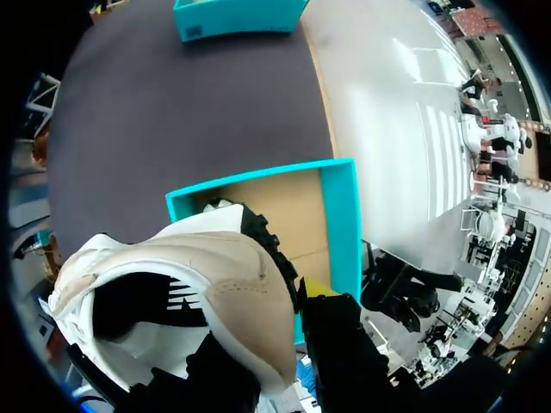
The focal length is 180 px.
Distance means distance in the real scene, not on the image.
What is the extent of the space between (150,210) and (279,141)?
1.099 feet

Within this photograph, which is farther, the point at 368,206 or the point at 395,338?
the point at 395,338

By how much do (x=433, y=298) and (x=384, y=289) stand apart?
35.0 cm

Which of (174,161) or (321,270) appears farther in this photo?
(321,270)

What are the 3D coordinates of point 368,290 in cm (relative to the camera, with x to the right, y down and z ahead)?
(56.0, 55.0, 108.9)

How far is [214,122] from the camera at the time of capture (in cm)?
33.3

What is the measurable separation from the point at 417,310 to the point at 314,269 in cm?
95.4

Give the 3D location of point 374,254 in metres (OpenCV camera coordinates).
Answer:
(0.803, 0.397, 1.516)

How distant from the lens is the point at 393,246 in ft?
3.011

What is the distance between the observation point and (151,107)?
278 mm

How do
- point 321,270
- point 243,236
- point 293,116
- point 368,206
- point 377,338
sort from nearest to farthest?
1. point 243,236
2. point 293,116
3. point 321,270
4. point 368,206
5. point 377,338

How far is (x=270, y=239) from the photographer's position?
0.129 meters

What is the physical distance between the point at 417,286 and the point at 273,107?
3.941ft

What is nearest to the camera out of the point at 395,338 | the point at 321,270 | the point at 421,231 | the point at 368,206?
the point at 321,270

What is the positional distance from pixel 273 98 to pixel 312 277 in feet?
1.506

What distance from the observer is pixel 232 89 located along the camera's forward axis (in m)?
0.326

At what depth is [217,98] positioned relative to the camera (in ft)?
1.056

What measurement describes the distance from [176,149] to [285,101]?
265 millimetres

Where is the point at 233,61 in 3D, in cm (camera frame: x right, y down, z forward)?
(-13.1, -35.9, 30.8)

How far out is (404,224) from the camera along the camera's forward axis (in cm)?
80.5

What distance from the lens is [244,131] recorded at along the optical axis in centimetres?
35.5

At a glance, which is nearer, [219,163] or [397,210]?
[219,163]

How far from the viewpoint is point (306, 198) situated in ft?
1.359
